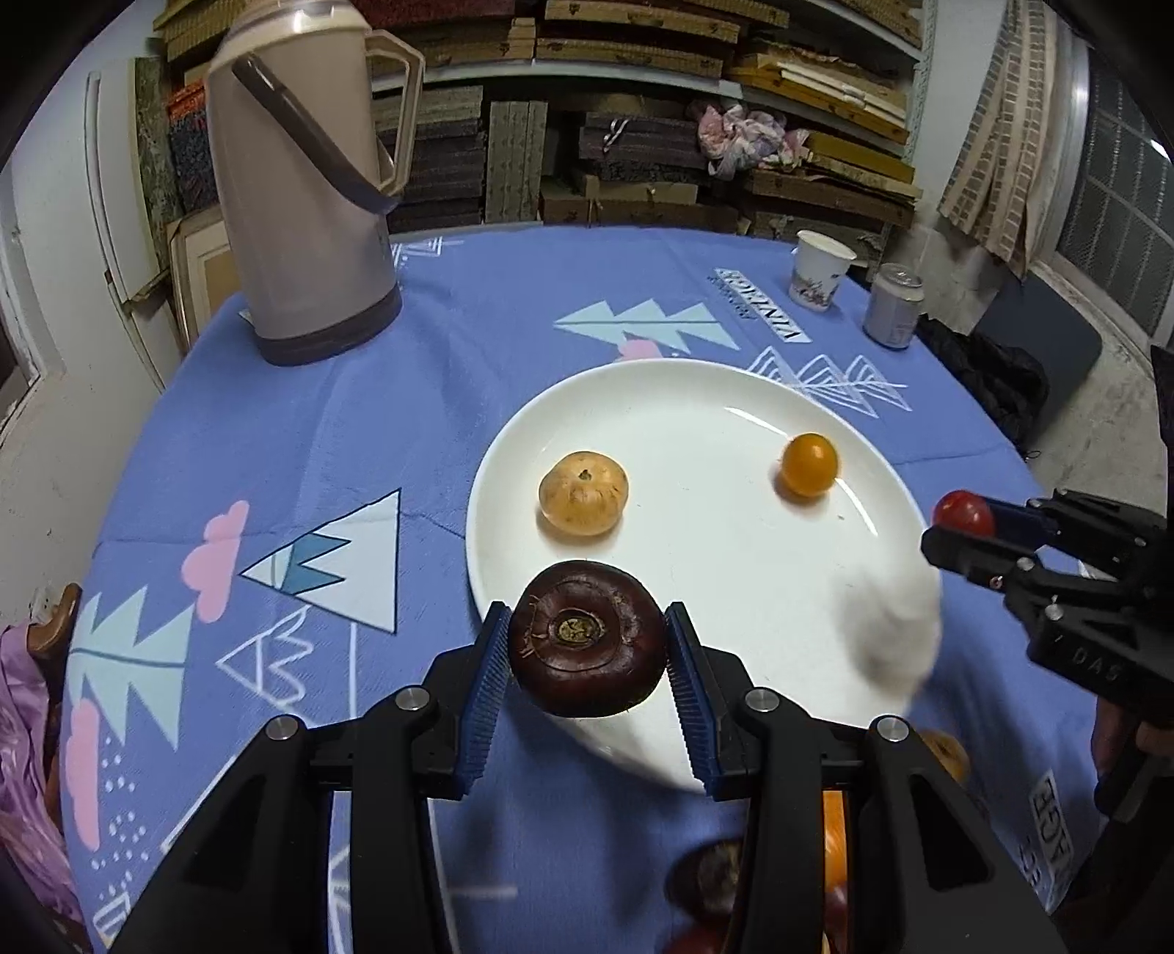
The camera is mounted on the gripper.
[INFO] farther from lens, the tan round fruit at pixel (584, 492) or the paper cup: the paper cup
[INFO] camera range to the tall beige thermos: 22.6 cm
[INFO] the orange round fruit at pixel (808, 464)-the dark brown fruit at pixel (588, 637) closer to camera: the dark brown fruit
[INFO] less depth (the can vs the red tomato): the red tomato
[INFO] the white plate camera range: 28.7 cm
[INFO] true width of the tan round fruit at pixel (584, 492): 4.2 cm
